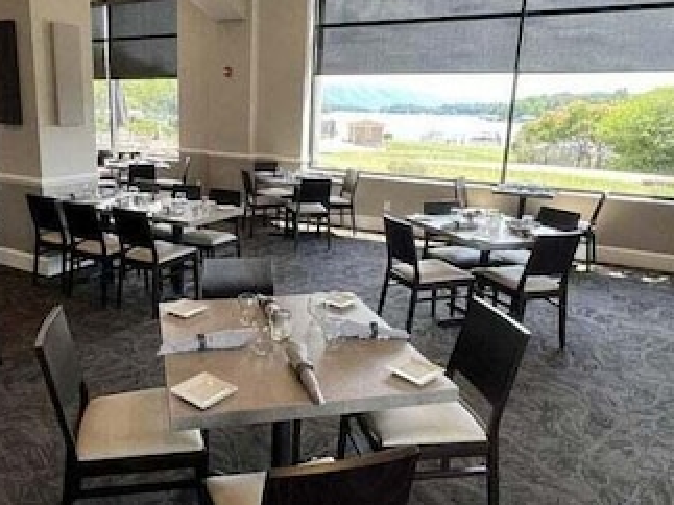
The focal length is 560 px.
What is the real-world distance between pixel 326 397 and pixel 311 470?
0.62 metres

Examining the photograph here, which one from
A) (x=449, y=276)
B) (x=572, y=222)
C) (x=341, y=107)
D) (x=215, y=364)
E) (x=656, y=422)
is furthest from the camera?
(x=341, y=107)

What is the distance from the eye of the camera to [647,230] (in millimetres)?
6680

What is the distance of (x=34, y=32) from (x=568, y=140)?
19.4 ft

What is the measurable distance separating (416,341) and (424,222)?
3.79 feet

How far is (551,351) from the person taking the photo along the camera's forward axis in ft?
14.0

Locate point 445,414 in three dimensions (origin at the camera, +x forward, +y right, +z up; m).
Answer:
(2.37, 0.41, -0.65)

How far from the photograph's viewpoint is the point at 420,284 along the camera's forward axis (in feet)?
14.0

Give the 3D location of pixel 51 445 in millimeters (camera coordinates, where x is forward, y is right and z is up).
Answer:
(2652, -1439, -964)

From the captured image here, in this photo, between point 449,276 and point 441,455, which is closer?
point 441,455

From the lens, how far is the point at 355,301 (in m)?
2.73

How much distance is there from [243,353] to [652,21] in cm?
620

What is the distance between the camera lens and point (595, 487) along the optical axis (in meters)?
2.82

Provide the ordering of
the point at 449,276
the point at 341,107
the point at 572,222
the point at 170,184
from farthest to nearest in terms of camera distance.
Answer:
the point at 341,107
the point at 170,184
the point at 572,222
the point at 449,276

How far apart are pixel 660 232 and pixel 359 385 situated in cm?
576

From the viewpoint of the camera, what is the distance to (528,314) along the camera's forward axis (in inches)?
197

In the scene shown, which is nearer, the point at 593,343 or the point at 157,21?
the point at 593,343

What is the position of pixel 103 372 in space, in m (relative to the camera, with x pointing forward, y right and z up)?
(3.44, -1.51, -0.77)

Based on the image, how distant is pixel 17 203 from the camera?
517 centimetres

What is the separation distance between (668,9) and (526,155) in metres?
1.97

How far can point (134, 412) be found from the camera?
2.15 m

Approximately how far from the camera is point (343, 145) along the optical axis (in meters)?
8.21
